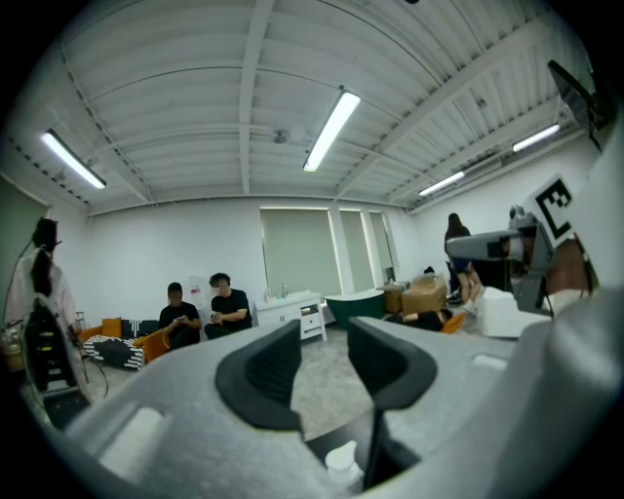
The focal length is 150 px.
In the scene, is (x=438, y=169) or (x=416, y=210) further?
(x=416, y=210)

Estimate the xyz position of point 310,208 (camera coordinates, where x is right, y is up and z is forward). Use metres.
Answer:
(-0.197, 0.779, 3.137)

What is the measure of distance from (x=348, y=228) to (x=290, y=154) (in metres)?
2.11

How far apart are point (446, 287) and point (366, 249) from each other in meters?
1.96

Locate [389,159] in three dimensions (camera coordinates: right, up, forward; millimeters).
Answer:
(1097, 1335, 2016)

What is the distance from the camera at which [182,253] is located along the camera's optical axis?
1896 mm

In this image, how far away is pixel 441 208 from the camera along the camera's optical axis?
3.78 meters

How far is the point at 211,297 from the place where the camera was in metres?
1.93

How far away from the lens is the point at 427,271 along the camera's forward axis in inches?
101.32

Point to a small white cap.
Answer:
(343,461)

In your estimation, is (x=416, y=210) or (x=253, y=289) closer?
(x=253, y=289)

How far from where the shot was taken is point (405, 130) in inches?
58.41

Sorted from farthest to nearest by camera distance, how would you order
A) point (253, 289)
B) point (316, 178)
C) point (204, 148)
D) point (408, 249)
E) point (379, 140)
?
1. point (408, 249)
2. point (316, 178)
3. point (253, 289)
4. point (379, 140)
5. point (204, 148)

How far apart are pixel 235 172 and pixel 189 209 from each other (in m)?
1.07

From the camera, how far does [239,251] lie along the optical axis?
2.33 meters

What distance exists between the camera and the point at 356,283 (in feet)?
10.61

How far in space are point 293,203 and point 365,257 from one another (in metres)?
2.09

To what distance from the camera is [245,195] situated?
237.7cm
